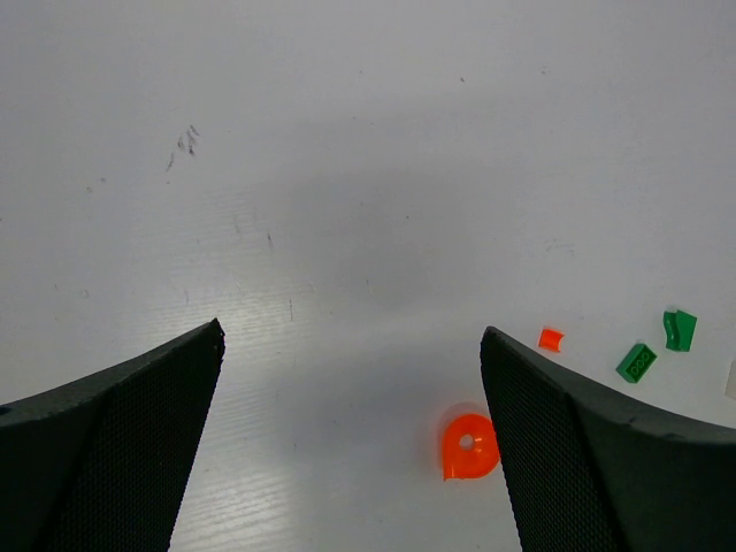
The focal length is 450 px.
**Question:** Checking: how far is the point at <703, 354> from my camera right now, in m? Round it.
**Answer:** 0.40 m, roughly.

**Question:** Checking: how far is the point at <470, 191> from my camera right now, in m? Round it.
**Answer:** 0.39 m, roughly.

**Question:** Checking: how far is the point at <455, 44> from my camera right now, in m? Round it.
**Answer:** 0.41 m, roughly.

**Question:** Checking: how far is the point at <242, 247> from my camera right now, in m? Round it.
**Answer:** 0.36 m, roughly.

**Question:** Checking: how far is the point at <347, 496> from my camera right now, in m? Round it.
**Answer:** 0.34 m, roughly.

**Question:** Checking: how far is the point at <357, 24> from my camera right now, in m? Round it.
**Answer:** 0.40 m, roughly.

